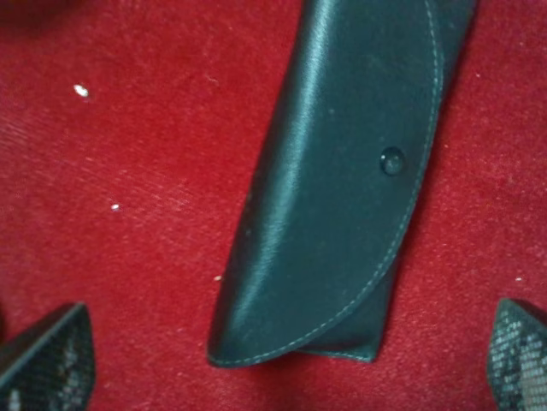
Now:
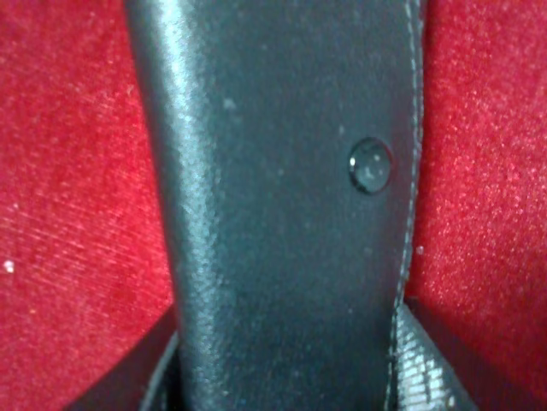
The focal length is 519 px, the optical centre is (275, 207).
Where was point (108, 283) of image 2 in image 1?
[174, 222]
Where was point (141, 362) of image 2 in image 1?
moved
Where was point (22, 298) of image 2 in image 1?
[119, 228]
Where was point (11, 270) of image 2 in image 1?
[116, 210]
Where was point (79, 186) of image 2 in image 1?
[164, 161]
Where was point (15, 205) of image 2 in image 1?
[124, 170]
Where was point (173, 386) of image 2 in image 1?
moved
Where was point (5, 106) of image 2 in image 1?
[127, 110]
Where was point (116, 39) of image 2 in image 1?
[197, 78]
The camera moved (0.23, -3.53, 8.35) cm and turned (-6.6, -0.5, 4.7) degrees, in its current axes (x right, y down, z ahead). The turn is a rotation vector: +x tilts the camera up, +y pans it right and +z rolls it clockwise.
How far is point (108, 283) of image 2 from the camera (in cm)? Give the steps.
Same point in image 1: (174, 222)
Lens distortion: small
Corrected for the turn = (174, 222) rotated by (6.6, 0.5, -4.7) degrees = (178, 170)
Shift in y = 170 - 283 = -113 px
Pixels from centre = 170 - 207 = -37 px
Depth = (focal length · move down - pixels from centre · move ahead) / shift = (519 · (-3.53) - (-37) · 8.35) / (-113) = (-1832.07 - (-308.95)) / (-113) = -1523.12 / (-113) = 13.5 cm
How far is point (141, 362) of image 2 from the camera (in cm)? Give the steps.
Same point in image 1: it moved, so can't triangulate
Depth by eye ≈ 9.7 cm
